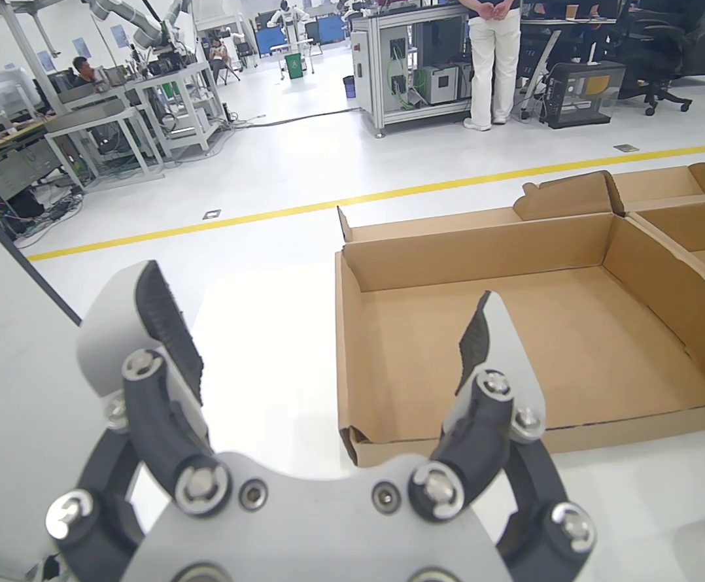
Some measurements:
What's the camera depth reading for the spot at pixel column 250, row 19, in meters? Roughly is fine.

5.1

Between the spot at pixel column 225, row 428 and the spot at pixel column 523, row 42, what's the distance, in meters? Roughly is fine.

3.8

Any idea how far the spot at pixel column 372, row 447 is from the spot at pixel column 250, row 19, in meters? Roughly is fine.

7.2

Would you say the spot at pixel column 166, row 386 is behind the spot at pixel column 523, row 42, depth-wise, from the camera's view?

nope

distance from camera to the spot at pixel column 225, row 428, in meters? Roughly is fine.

0.3

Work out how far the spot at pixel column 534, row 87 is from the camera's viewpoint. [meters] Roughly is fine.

2.8

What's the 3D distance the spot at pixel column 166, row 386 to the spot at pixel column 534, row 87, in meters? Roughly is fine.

3.6

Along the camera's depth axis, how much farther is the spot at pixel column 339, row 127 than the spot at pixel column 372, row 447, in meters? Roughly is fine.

3.1

